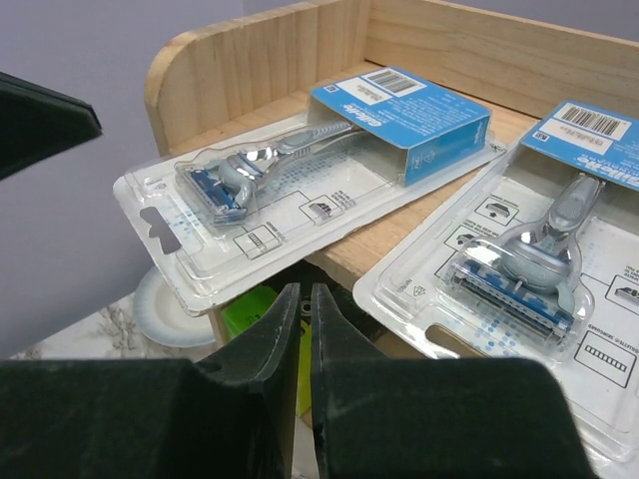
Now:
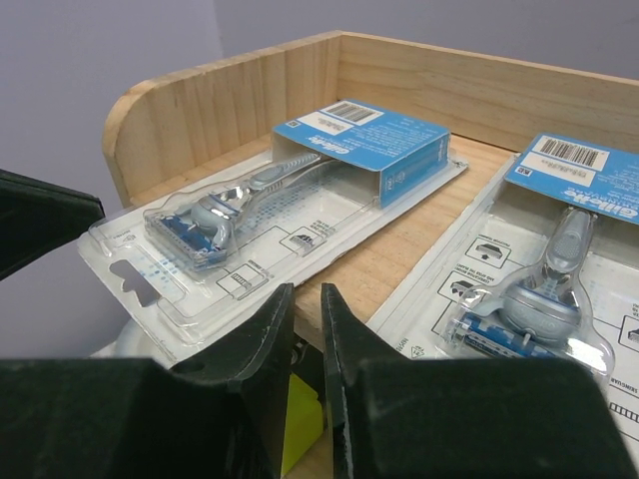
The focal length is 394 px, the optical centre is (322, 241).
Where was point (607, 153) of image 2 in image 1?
[629, 123]
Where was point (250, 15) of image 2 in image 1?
out of view
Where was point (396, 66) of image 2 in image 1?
[427, 26]
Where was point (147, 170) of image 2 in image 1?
[185, 120]
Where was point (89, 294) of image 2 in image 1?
[114, 242]
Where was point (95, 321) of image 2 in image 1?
[119, 268]
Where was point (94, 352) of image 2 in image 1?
[118, 297]
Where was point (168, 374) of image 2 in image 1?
on the gripper
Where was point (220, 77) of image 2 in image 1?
[255, 31]
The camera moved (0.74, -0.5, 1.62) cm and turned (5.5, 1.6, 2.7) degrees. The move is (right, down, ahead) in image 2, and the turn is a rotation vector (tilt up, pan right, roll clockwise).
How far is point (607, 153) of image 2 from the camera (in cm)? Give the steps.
Match in image 1: (629, 123)
Lens distortion: small
With the camera's turn undone = (629, 123) rotated by (-5.5, -1.6, -2.7) degrees = (600, 152)
Parallax in x = 600 − 607 = -7 px, too small to triangulate
Depth by eye ≈ 19.9 cm
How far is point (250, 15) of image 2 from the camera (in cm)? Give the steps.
Match in image 1: out of view, so can't triangulate
Depth by eye ≈ 52.0 cm
